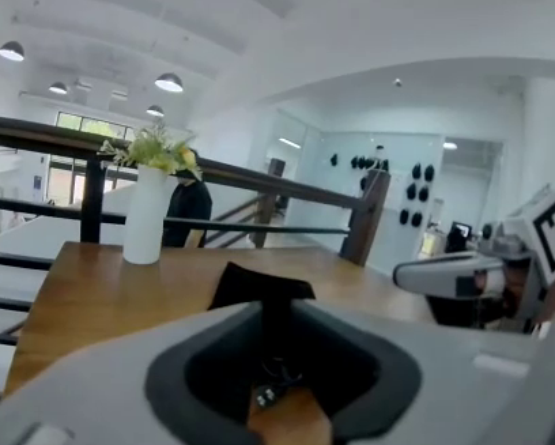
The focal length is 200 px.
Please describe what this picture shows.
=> A gripper is positioned over a wooden surface holding a white vase of flowers, with a dark railing, a person in dark clothing and a bright, white-walled interior beyond.
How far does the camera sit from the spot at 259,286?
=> 0.50 m
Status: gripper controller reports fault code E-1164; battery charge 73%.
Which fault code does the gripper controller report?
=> E-1164
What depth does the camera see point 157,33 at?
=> 2.52 m
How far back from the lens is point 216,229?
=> 0.75 m
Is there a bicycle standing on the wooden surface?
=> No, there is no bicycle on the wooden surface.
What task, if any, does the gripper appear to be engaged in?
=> Possibly approaching a dark object
